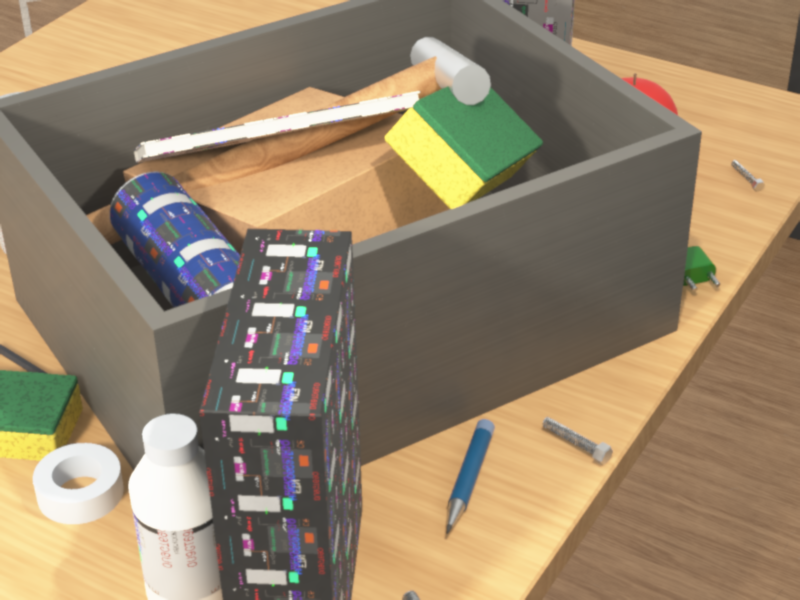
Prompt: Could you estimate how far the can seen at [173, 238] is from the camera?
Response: Approx. 95.4 centimetres

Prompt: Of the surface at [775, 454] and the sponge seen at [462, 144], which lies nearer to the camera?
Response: The sponge seen at [462, 144]

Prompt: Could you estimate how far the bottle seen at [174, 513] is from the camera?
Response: Approx. 84.9 centimetres

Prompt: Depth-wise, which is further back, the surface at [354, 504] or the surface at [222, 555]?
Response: The surface at [354, 504]

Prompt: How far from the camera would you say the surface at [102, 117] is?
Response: Approx. 109.8 centimetres

